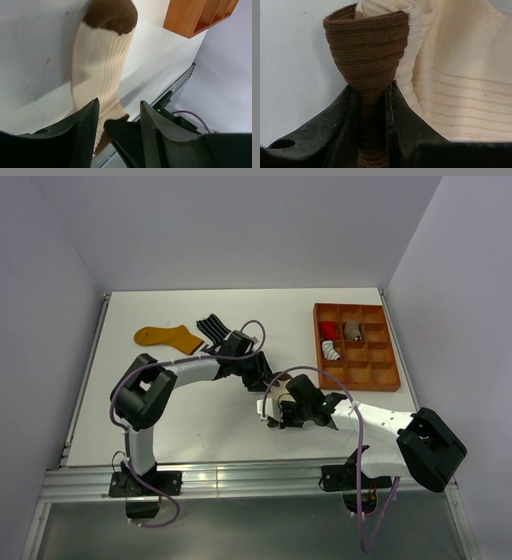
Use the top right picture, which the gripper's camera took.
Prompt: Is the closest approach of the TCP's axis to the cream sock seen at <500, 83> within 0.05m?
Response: no

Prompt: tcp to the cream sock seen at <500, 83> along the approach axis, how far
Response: Looks like 0.6in.

